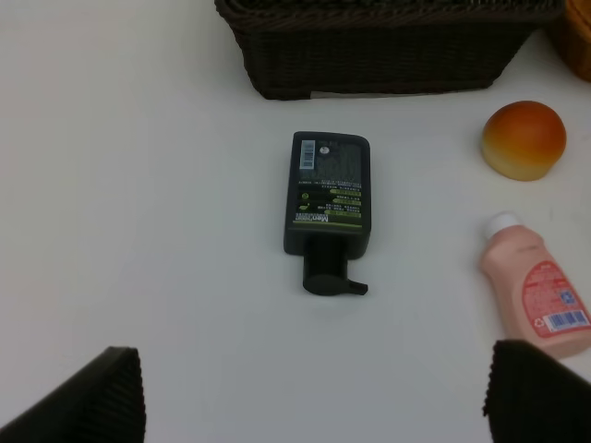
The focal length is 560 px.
width (the dark green pump bottle at (328,199)): 6 cm.
the small pink bottle at (538,290) to the dark green pump bottle at (328,199) dist: 16 cm.
